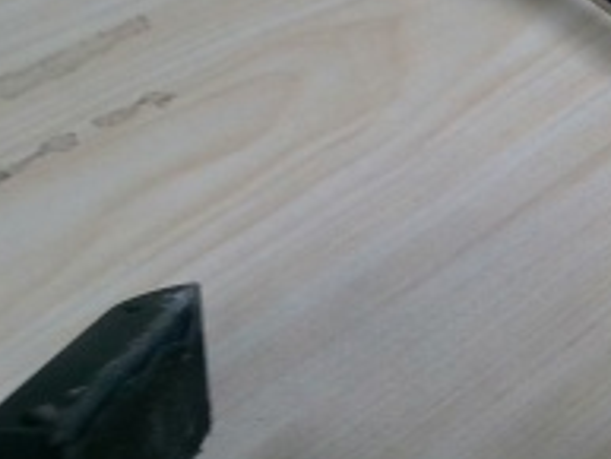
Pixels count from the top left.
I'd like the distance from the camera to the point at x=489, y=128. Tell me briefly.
Looks like 15.3 centimeters.

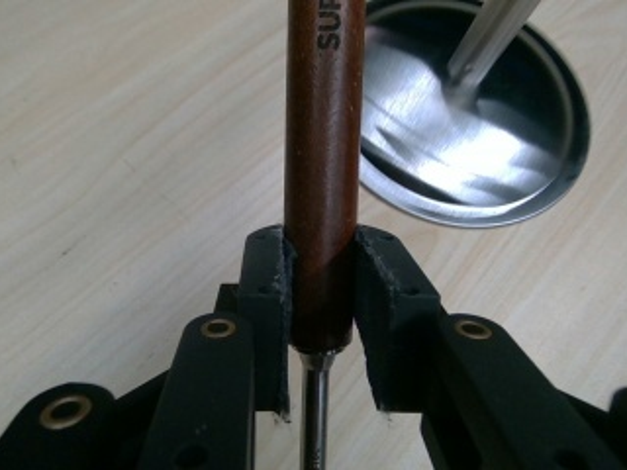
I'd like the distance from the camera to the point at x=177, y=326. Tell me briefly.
Looks like 17.3 centimeters.

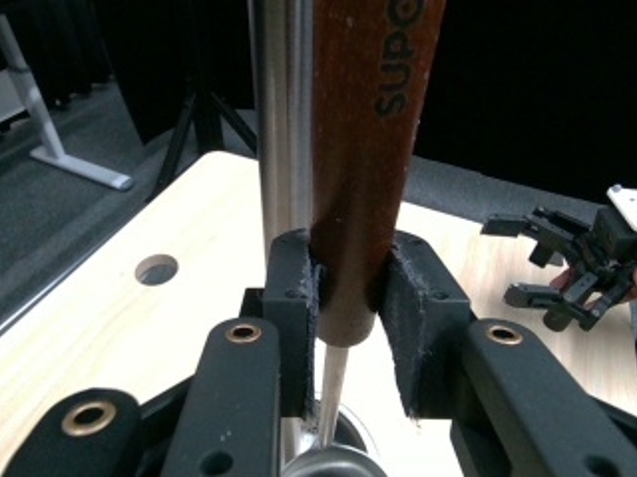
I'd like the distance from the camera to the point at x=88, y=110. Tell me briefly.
Looks like 223.0 centimeters.

